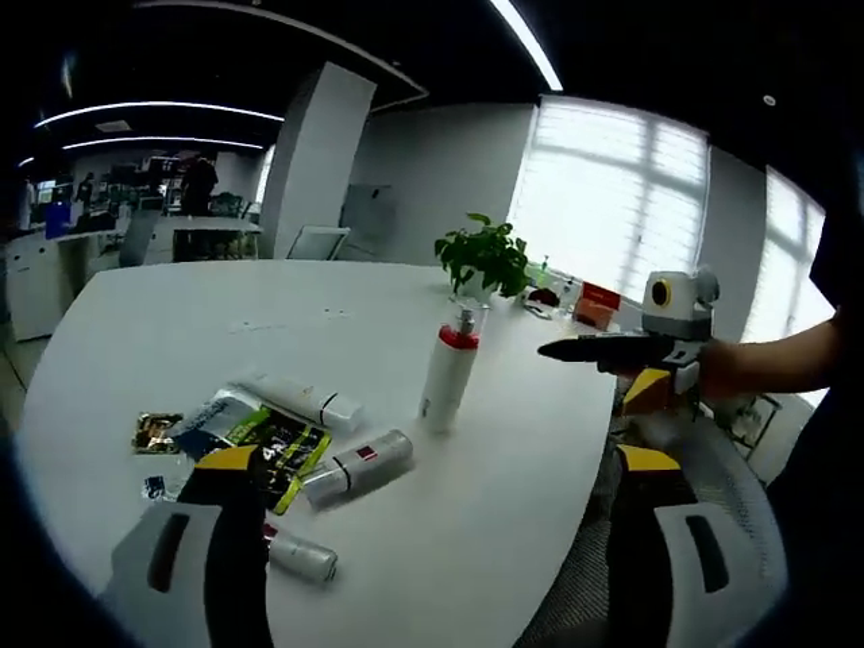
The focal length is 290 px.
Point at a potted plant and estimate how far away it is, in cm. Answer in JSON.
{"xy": [483, 262], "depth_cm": 98.8}
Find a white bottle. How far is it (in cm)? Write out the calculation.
Location: (454, 351)
Opposite edges: (429, 363), (469, 376)
Apparent size = √((469 − 429)² + (376 − 363)²) = 42 px
Physical size ≈ 4.8 cm
Depth = focal length × physical size ÷ apparent size = 290 × 4.8 ÷ 42 = 33.1 cm
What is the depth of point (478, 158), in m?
2.58
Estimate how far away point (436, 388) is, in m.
0.32
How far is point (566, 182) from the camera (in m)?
2.19
